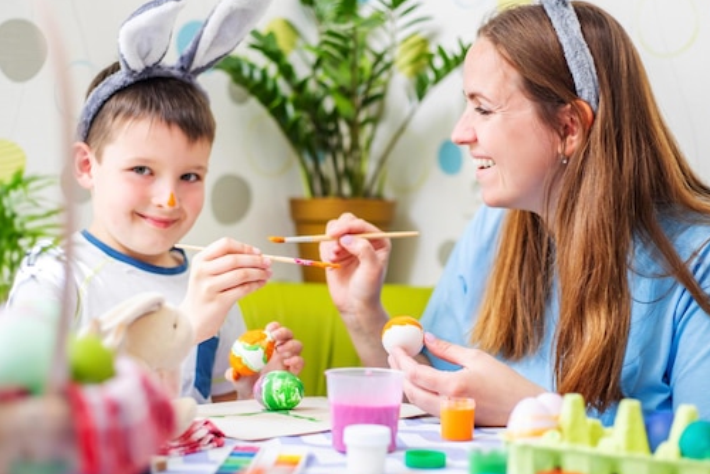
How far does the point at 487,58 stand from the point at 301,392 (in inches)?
29.1

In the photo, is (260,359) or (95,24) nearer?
(260,359)

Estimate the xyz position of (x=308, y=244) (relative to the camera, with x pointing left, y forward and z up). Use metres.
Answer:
(0.14, 2.74, -0.02)

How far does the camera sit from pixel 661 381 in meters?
1.59

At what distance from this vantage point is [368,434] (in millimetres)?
1064

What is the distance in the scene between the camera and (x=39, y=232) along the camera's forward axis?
910mm

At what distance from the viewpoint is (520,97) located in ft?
5.67

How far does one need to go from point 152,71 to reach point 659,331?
1.09 metres

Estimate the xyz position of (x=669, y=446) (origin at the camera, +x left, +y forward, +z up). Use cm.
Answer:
(-36, 102, -24)

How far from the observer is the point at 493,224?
2056 millimetres

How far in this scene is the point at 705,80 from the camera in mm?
2168

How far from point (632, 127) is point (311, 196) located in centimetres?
127

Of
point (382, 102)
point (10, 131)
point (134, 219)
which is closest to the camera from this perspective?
point (134, 219)

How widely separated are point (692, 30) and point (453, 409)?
1333 mm

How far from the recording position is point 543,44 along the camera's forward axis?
171cm

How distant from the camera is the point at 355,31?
8.61 ft

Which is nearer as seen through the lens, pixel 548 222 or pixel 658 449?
pixel 658 449

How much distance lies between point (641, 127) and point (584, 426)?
2.72 feet

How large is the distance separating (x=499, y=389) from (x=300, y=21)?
1740 mm

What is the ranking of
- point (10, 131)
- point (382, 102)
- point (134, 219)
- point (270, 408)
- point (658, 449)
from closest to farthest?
1. point (658, 449)
2. point (270, 408)
3. point (134, 219)
4. point (10, 131)
5. point (382, 102)

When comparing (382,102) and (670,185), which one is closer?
(670,185)

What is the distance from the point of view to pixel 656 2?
2247 mm

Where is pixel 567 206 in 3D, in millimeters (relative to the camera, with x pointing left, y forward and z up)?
(-404, 1713, 58)
